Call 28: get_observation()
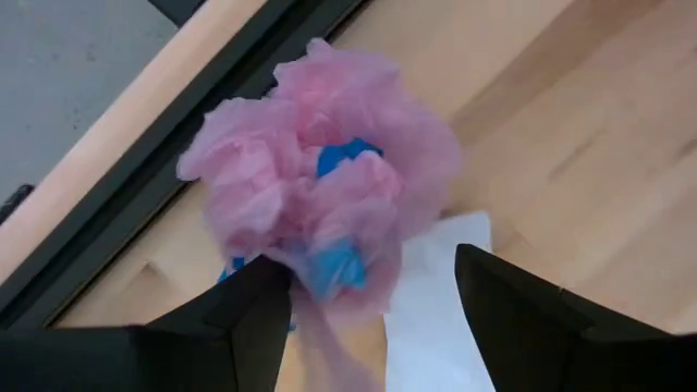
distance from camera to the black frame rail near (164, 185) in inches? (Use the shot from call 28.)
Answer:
Around 5 inches
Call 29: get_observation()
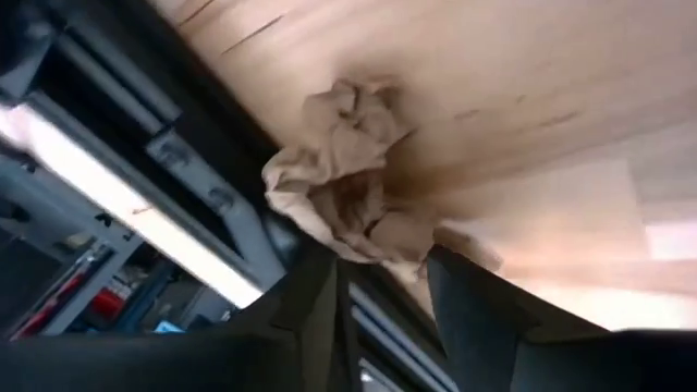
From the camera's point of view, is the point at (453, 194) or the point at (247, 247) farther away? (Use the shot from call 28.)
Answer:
The point at (453, 194)
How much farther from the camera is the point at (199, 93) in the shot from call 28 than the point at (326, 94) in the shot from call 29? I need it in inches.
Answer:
1 inch
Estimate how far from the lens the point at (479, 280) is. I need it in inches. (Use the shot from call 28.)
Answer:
Around 4 inches
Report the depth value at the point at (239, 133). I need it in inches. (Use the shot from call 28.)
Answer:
Around 4 inches
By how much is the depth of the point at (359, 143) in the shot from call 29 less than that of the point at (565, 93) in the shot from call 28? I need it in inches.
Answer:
2 inches
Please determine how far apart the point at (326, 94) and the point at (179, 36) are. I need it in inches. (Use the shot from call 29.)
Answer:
Around 2 inches
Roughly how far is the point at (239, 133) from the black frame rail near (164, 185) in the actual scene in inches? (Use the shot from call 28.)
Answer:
Around 2 inches
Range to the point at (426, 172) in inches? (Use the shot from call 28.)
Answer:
Around 4 inches
